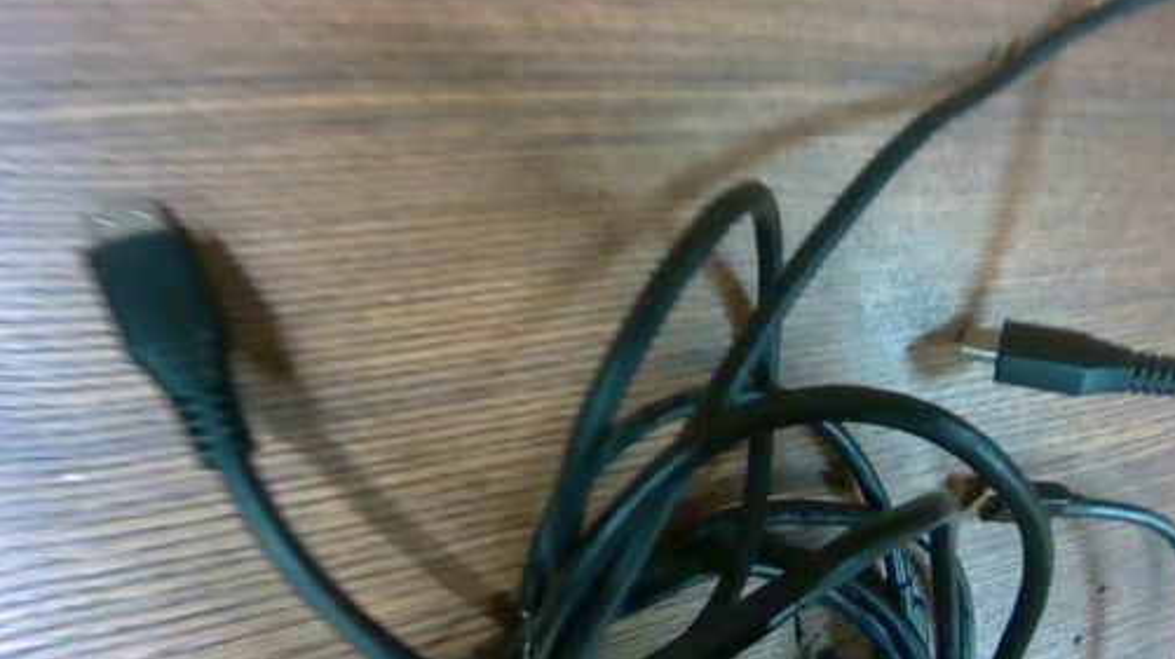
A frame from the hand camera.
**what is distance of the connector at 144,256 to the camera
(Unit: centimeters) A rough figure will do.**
12 cm

